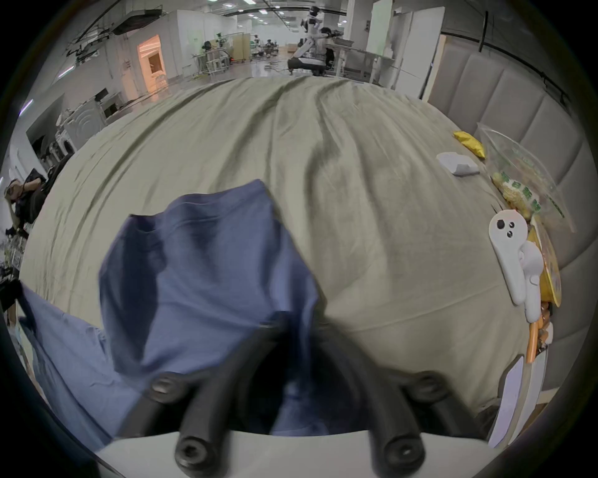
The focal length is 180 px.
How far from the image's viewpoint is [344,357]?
2.42 inches

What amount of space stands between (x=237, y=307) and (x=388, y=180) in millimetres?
193

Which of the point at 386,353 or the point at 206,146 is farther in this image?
the point at 206,146

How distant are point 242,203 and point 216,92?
1.516 feet

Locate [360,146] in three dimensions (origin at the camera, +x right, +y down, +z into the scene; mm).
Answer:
(82, -124, 207)

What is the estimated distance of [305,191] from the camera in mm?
160

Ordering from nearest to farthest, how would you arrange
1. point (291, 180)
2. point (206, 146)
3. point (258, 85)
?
1. point (291, 180)
2. point (206, 146)
3. point (258, 85)

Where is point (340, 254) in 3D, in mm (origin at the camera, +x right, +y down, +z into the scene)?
(31, 11, 132)

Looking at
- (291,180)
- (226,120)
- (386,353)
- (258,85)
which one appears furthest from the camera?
(258,85)

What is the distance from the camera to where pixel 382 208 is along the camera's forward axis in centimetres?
15.6

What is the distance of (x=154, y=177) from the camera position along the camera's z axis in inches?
6.57

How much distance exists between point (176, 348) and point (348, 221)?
168 millimetres

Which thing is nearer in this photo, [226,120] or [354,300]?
[354,300]

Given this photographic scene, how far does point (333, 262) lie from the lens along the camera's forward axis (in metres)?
0.128

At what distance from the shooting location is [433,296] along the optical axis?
11.7cm

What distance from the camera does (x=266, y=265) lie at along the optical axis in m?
0.120

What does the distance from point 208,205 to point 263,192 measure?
0.051 metres

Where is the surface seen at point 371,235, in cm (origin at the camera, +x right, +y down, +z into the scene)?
(6.1, -0.3, 14.1)

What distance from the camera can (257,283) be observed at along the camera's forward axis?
4.51 inches

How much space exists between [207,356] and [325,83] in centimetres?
63.9

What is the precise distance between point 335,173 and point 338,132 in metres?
0.100

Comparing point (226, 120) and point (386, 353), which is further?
point (226, 120)

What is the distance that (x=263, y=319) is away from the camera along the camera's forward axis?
0.103m
